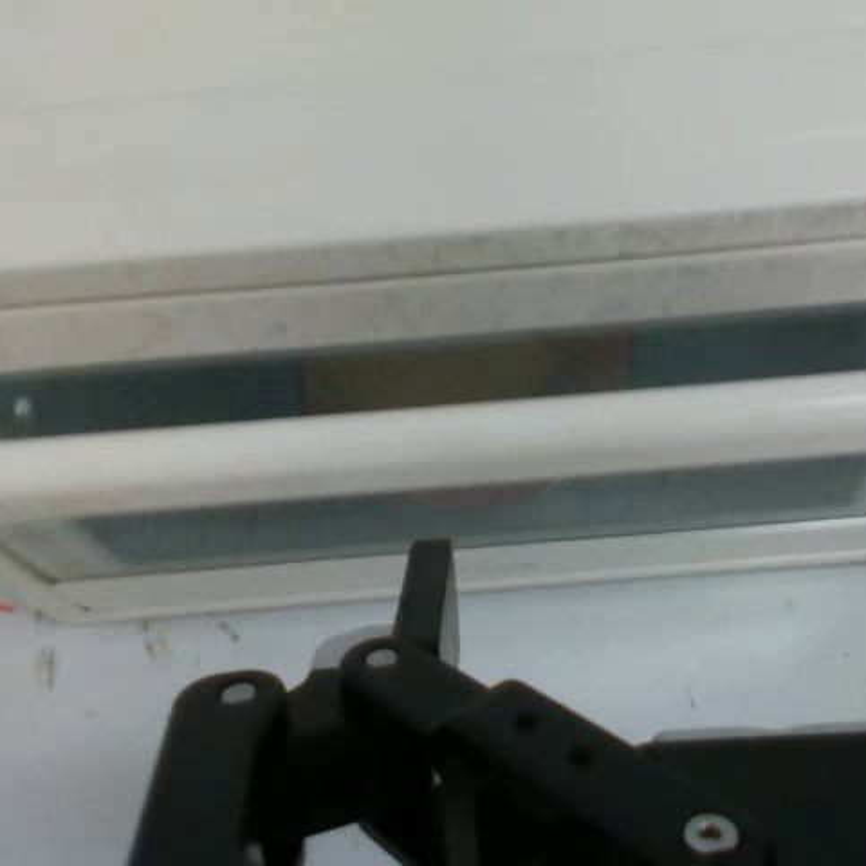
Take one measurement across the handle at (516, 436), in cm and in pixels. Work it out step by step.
Real size ~ 2.1 cm
Edges: (514, 401), (520, 480)
Apparent size = sqrt((520 - 514)**2 + (480 - 401)**2) = 79 px
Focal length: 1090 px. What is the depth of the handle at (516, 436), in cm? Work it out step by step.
Distance = focal length * real size / apparent size = 1090 * 2.1 / 79 = 29.0 cm
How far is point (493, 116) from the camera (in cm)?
29.3
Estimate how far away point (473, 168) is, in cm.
28.4
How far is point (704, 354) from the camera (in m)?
0.336
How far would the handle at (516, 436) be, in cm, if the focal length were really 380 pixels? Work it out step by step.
Distance = focal length * real size / apparent size = 380 * 2.1 / 79 = 10.1 cm
